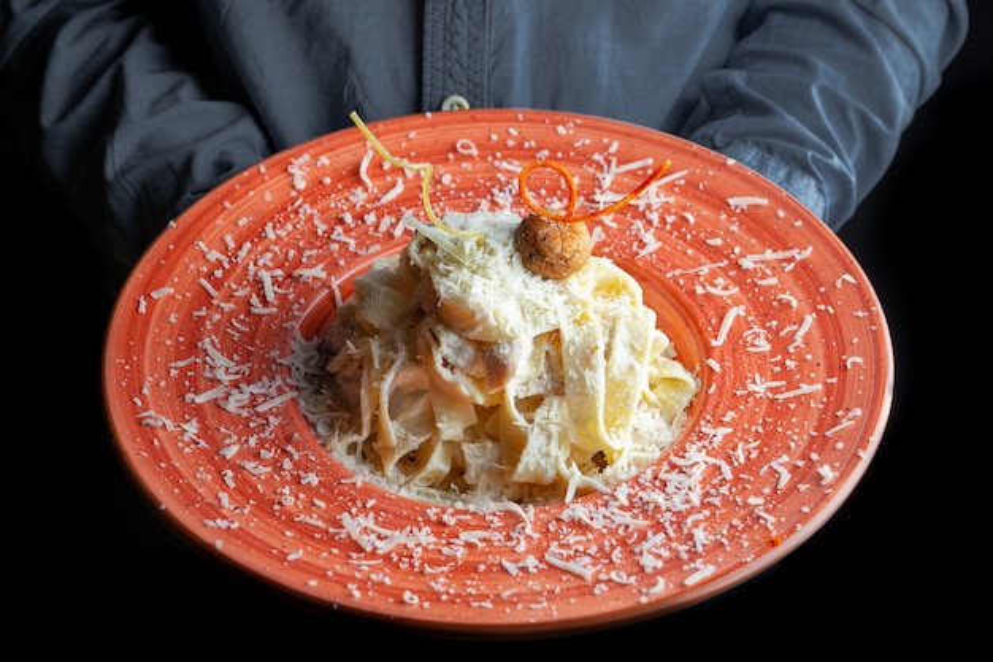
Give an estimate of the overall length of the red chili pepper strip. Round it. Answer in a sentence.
I'd guess 0.05 m.

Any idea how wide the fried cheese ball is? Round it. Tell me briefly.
0.03 m wide.

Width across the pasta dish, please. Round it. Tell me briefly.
Roughly 0.14 m.

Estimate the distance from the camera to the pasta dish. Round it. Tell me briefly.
Maybe 0.74 m.

